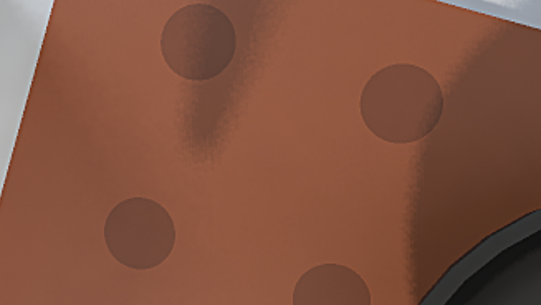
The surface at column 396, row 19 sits 141 mm from the camera.
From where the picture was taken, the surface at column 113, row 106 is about 143 mm away.
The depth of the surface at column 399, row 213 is 144 mm.
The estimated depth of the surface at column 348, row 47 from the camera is 141 mm.
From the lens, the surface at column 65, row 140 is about 144 mm away.
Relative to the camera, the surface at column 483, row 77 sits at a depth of 141 mm.
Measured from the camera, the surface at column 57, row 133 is 144 mm away.
